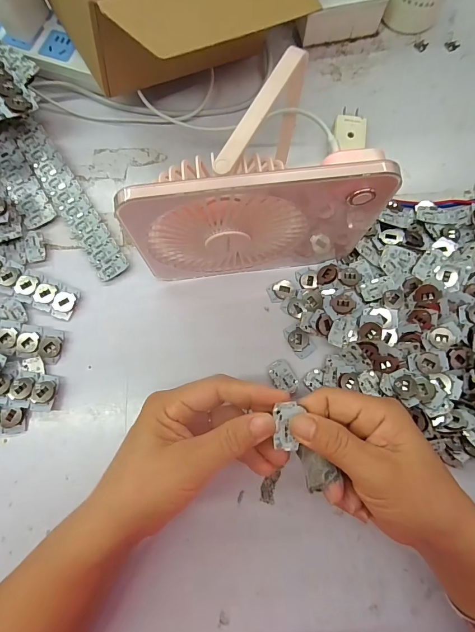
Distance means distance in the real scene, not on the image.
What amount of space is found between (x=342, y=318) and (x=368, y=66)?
0.291 meters

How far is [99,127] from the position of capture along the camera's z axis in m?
0.366

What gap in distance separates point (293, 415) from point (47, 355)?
0.219m

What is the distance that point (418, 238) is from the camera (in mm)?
327

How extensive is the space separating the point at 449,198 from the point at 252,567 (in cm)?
38.0

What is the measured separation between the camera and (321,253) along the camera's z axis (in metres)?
0.326

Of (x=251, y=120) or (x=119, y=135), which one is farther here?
(x=119, y=135)

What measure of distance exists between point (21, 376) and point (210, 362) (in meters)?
0.161

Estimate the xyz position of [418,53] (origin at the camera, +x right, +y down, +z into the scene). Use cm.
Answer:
(20.0, -29.1, 39.1)

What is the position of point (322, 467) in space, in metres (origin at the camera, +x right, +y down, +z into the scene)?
(0.054, 0.096, 0.223)

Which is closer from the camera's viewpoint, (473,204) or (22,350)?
(22,350)

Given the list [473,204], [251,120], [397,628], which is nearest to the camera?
[251,120]

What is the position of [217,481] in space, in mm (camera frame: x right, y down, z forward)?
(-16, 136, 289)

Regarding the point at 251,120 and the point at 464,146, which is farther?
the point at 464,146

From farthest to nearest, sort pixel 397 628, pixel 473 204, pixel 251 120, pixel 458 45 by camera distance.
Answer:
1. pixel 458 45
2. pixel 473 204
3. pixel 397 628
4. pixel 251 120

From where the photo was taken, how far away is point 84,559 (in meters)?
0.206

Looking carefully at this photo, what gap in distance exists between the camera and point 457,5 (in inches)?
16.03

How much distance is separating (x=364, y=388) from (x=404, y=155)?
0.242 metres

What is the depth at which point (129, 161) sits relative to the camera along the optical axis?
0.360 metres

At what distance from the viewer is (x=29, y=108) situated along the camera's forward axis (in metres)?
0.312

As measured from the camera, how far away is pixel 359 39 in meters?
0.396

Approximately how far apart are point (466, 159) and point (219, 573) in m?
0.448

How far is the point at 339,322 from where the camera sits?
30.9 centimetres
